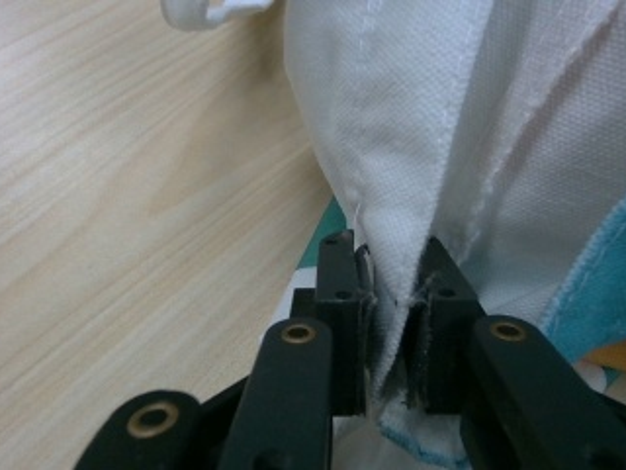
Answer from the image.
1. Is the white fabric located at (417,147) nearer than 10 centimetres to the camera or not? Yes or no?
Yes.
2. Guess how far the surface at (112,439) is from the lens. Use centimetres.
~5.5 centimetres.
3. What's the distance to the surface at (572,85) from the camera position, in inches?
~3.1 inches.
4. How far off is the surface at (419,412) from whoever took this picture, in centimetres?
~8.9 centimetres.
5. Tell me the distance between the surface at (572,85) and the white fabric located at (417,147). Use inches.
~1.3 inches.
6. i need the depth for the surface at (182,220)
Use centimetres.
~15.9 centimetres.
